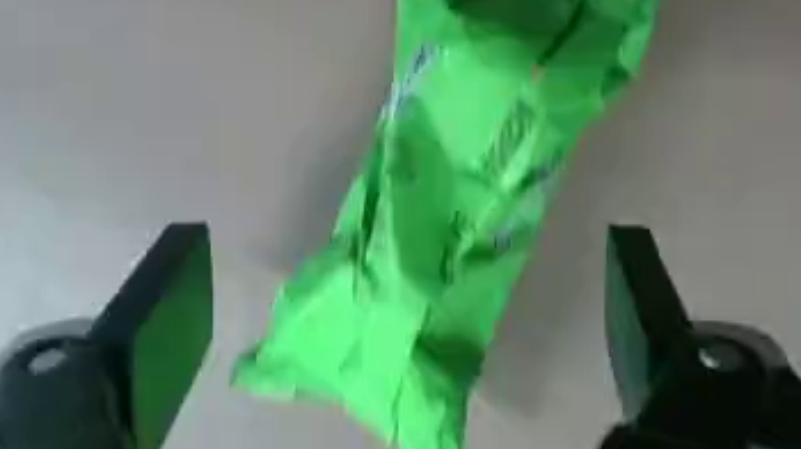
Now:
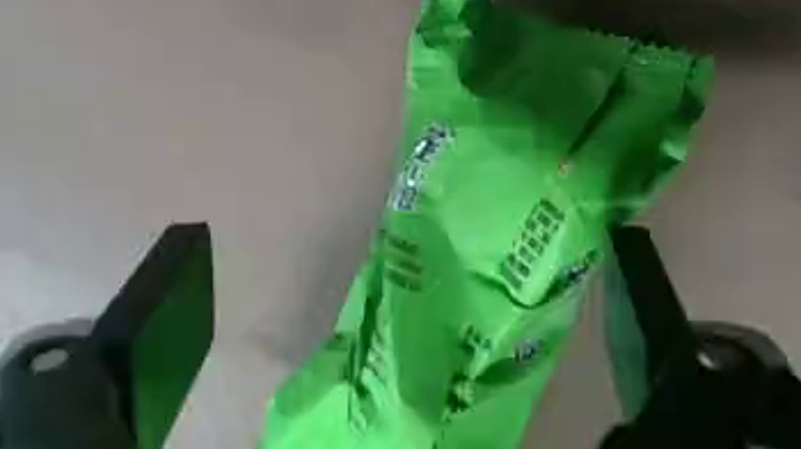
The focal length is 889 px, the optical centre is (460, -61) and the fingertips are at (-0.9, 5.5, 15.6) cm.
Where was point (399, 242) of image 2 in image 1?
[395, 143]
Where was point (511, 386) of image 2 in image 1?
[491, 265]
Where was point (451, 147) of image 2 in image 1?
[439, 63]
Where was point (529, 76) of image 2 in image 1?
[504, 4]
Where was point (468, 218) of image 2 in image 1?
[453, 122]
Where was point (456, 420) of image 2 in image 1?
[446, 292]
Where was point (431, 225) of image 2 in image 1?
[422, 128]
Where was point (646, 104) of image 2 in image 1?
[604, 25]
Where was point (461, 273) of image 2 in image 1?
[448, 168]
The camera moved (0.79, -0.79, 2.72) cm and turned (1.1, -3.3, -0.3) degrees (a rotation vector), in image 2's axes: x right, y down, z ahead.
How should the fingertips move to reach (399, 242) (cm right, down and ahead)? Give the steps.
In image 1: (395, 143)
Lens distortion: small
Corrected for the turn = (395, 143) rotated by (-1.1, 3.3, 0.3) degrees = (445, 160)
Disparity in y = 160 - 242 = -82 px
Pixels from centre = 160 - (-61) = 221 px
Depth = (focal length * move down - pixels from centre * move ahead) / disparity = (889 * (-0.79) - 221 * 2.72) / (-82) = (-702.31 - 601.12) / (-82) = -1303.43 / (-82) = 15.9 cm
Right of the camera = (x - centre x) * depth / focal length = (399 - 460) * 15.9 / 889 = -1.1 cm
Down from the camera = (y - centre y) * depth / focal length = (242 - (-61)) * 15.9 / 889 = 5.4 cm
From the fingertips = (right, down, depth) - fingertips = (-1.1, 5.4, 15.9) - (-0.9, 5.5, 15.6) = (-0.2, -0.1, 0.3) cm
Between the fingers? yes
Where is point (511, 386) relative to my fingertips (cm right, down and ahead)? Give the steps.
In image 1: (491, 265)
Lens distortion: small
Corrected for the turn = (491, 265) rotated by (-1.1, 3.3, 0.3) degrees = (541, 286)
Disparity in y = 286 - 386 = -100 px
Pixels from centre = 286 - (-61) = 347 px
Depth = (focal length * move down - pixels from centre * move ahead) / disparity = (889 * (-0.79) - 347 * 2.72) / (-100) = (-702.31 - 943.84) / (-100) = -1646.15 / (-100) = 16.5 cm
Right of the camera = (x - centre x) * depth / focal length = (511 - 460) * 16.5 / 889 = 0.9 cm
Down from the camera = (y - centre y) * depth / focal length = (386 - (-61)) * 16.5 / 889 = 8.3 cm
From the fingertips = (right, down, depth) - fingertips = (0.9, 8.3, 16.5) - (-0.9, 5.5, 15.6) = (1.8, 2.8, 0.9) cm
Between the fingers? no
